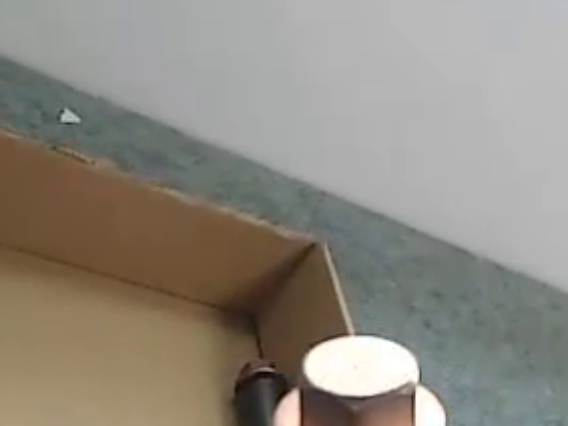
### Measure the straight-line distance from the surface at (488, 258) to the surface at (69, 252).
Approx. 30.9 centimeters.

### At what distance from the camera does the surface at (167, 75) appear?
Approx. 49.2 centimeters.

### So how far away from us is the surface at (558, 11) in this picture?
Approx. 49.1 centimeters.

### What is the Euclidean distance between the surface at (558, 11) and the surface at (426, 226)?
Approx. 15.2 centimeters.

